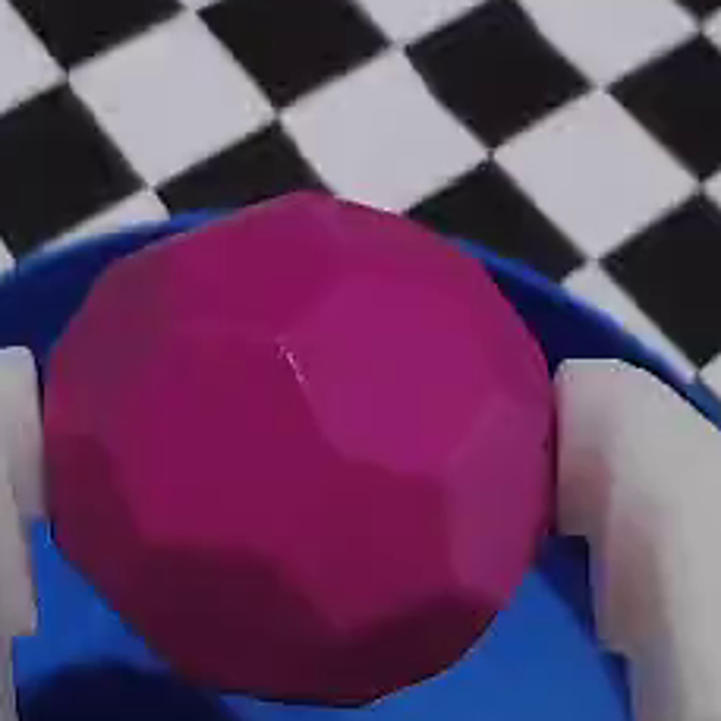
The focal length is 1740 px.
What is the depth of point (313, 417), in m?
0.110
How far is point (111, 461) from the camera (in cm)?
11.4
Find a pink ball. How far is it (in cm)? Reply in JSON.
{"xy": [303, 398], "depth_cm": 11.0}
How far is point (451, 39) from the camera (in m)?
0.238
